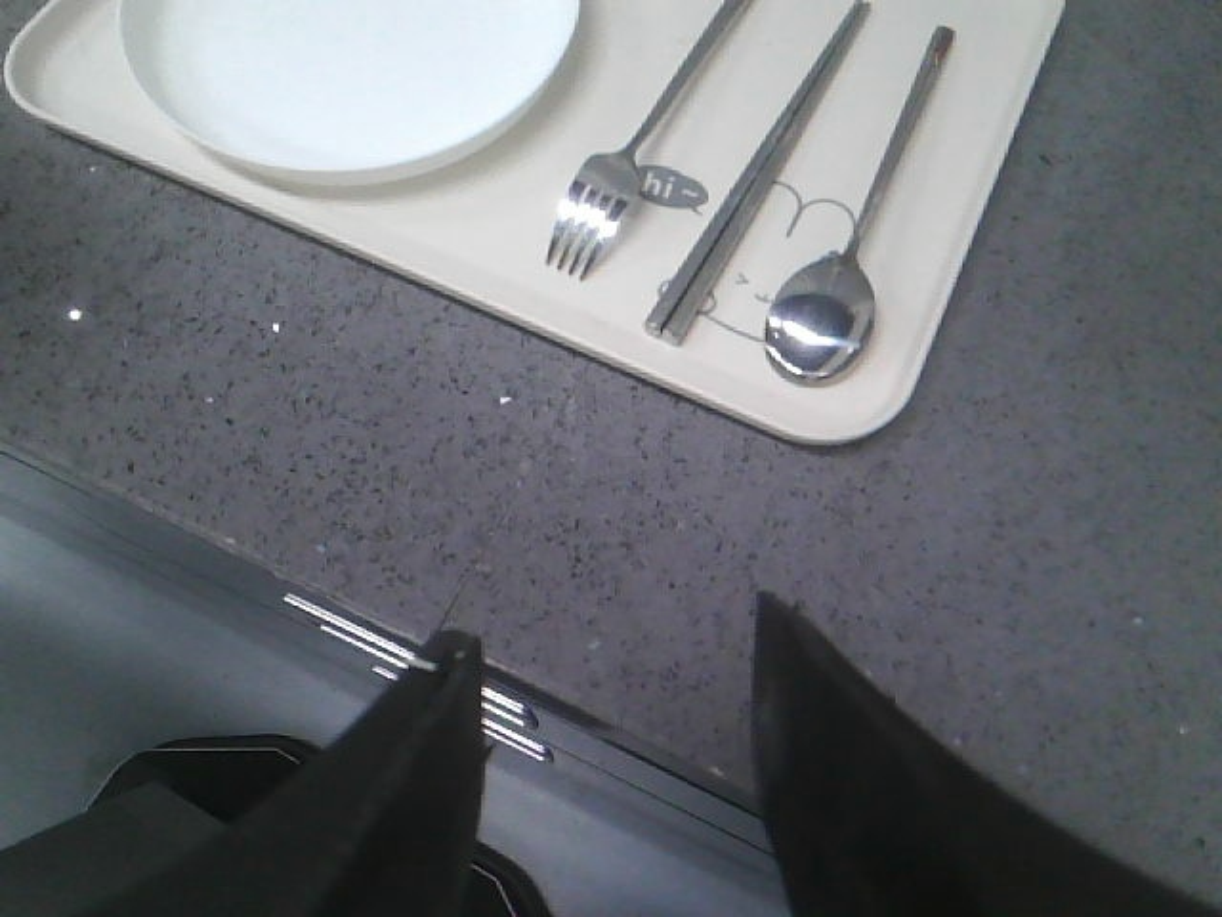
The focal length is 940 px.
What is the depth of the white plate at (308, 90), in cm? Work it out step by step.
Real span ≈ 15.1 cm
Opposite edges: (146, 92), (537, 92)
Span in the image = 537 - 146 = 391 px
Distance = focal length × real span / span in the image = 940 × 15.1 / 391 = 36.3 cm
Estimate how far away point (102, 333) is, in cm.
34.2
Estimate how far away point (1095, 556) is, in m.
0.309
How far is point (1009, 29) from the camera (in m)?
0.399
